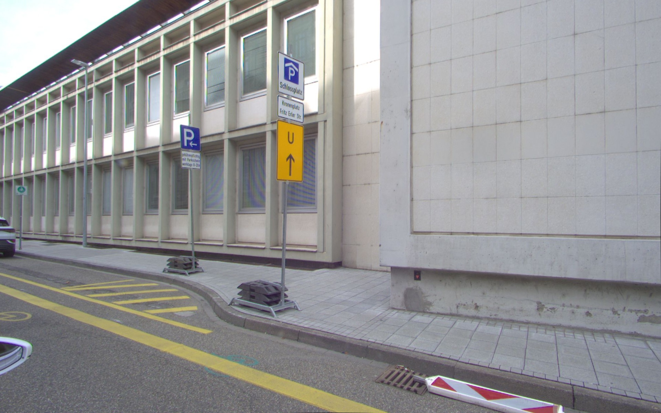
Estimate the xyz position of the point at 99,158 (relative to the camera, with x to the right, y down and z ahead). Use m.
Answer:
(-11.31, -2.54, 16.50)

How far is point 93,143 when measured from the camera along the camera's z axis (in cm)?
1758

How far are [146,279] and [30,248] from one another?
10901 millimetres

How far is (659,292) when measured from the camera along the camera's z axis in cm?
403

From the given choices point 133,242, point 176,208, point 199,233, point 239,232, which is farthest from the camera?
point 133,242

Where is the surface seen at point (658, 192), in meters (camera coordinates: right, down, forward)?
(3.85, -0.23, 3.97)

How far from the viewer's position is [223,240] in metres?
11.6

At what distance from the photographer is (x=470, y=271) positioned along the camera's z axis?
484cm

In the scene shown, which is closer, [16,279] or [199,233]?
[16,279]

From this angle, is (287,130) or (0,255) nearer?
(287,130)

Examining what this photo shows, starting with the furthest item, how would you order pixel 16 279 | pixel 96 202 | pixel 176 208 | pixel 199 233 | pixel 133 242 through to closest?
pixel 96 202
pixel 133 242
pixel 176 208
pixel 199 233
pixel 16 279

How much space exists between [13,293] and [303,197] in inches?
267

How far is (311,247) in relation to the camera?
9856 mm

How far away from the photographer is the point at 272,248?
10222 mm

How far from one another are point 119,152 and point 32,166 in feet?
38.4

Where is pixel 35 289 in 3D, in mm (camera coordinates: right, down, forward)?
(-6330, 1582, 7249)

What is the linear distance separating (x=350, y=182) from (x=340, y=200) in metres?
0.57

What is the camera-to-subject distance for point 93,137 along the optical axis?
1761 centimetres

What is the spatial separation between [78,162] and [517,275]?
68.5 ft

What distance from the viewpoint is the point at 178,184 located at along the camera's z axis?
13.9 metres

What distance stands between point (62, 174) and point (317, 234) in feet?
57.1

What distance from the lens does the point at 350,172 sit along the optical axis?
943cm

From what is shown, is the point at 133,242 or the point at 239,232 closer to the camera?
the point at 239,232
